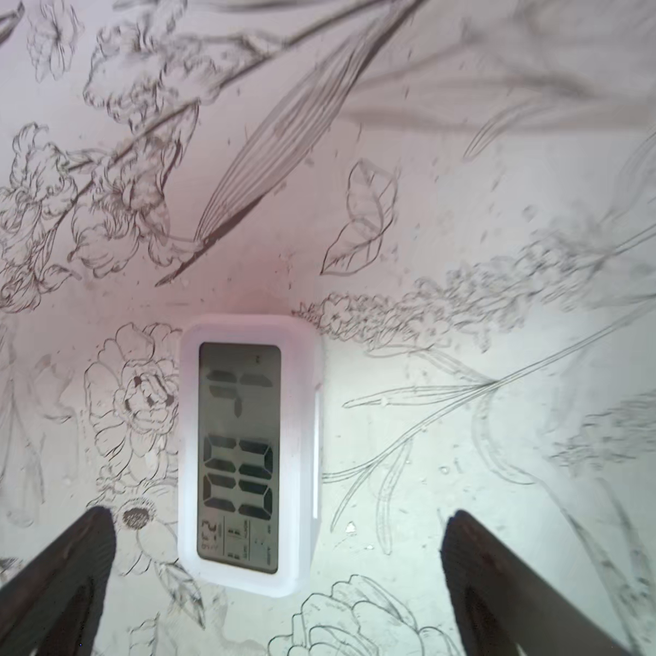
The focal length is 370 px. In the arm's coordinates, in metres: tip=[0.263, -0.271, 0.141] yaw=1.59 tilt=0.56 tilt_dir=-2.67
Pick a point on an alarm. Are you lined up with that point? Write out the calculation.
Alarm: pixel (251, 358)
Spot straight below the gripper: (337, 416)
Offset right in the picture: about -0.038 m
Offset up in the picture: about 0.035 m
Picture right, in the arm's axes = (cos(yaw), sin(yaw)) = (cos(1.59), sin(1.59)) = (-0.019, 1.000)
Picture up, in the arm's axes = (-sin(yaw), cos(yaw)) = (-1.000, -0.019)
Move = offset right * picture right + offset up * picture up = -0.038 * (-0.019, 1.000) + 0.035 * (-1.000, -0.019) = (-0.034, -0.039) m
Goal = tip + move = (0.263, -0.271) + (-0.034, -0.039) = (0.229, -0.310) m
Length of the move = sqrt((-0.034)^2 + (-0.039)^2) = 0.052 m
Lined up (within 0.02 m)? 0.052 >= 0.02, so no
